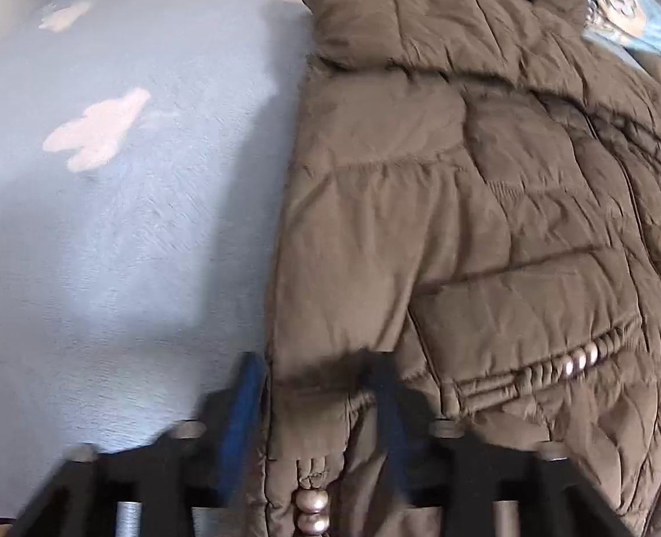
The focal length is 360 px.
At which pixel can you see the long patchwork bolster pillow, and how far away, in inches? There isn't a long patchwork bolster pillow in this view.
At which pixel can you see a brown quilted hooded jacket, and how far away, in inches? (521,208), 6.2 inches
